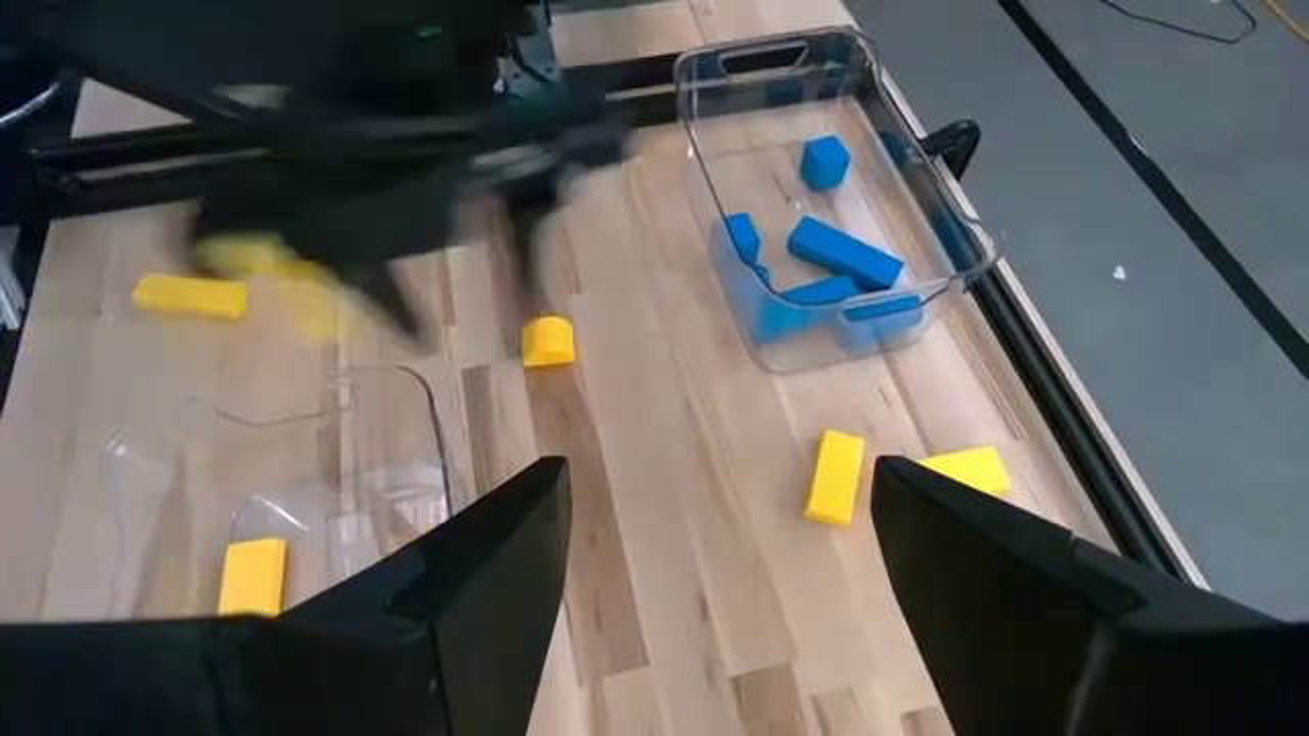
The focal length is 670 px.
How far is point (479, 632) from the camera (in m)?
0.07
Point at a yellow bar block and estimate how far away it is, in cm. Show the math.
Position in the image: (211, 297)
Opposite edges: (133, 289), (245, 301)
Apparent size = √((245 − 133)² + (301 − 289)²) = 113 px
Physical size ≈ 8.5 cm
Depth = focal length × physical size ÷ apparent size = 670 × 8.5 ÷ 113 = 50.4 cm
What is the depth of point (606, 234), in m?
0.56
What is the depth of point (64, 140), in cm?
55.8
